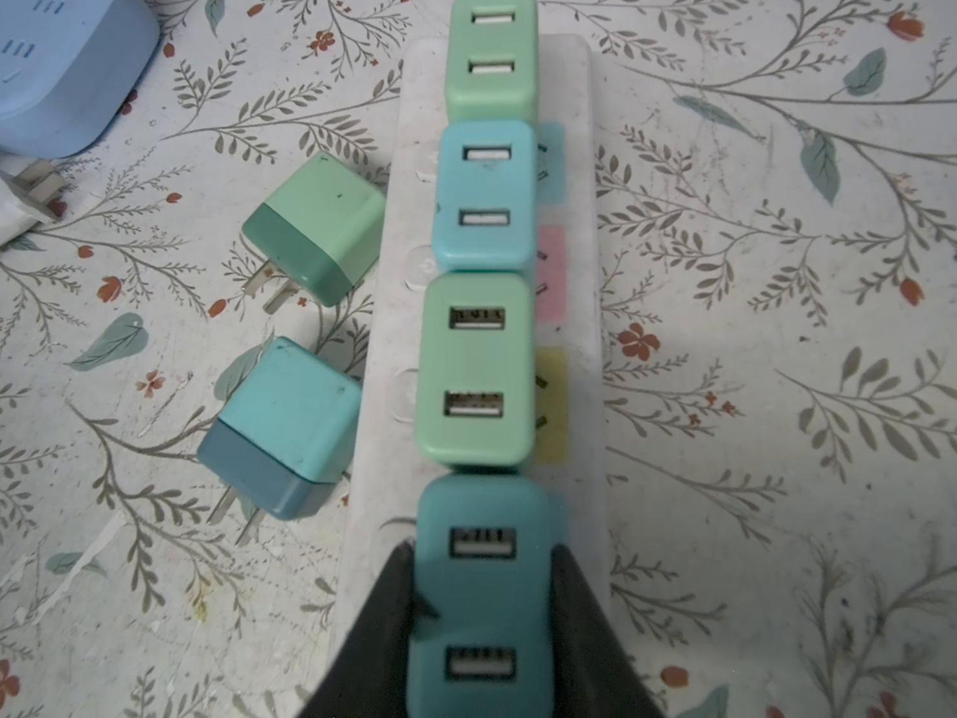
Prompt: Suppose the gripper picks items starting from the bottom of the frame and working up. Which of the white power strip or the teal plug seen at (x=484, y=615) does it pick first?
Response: The teal plug.

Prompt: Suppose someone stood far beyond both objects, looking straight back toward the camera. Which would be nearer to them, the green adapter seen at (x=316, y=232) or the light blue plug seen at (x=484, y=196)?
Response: The green adapter.

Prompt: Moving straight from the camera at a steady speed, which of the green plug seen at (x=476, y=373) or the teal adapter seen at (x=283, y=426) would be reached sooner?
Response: The green plug.

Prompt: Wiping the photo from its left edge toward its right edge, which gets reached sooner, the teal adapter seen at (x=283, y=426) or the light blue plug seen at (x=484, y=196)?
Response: The teal adapter.

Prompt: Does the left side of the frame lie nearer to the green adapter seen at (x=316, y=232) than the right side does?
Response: Yes.

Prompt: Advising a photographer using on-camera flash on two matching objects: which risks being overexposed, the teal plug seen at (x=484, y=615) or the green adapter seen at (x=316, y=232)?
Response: The teal plug.

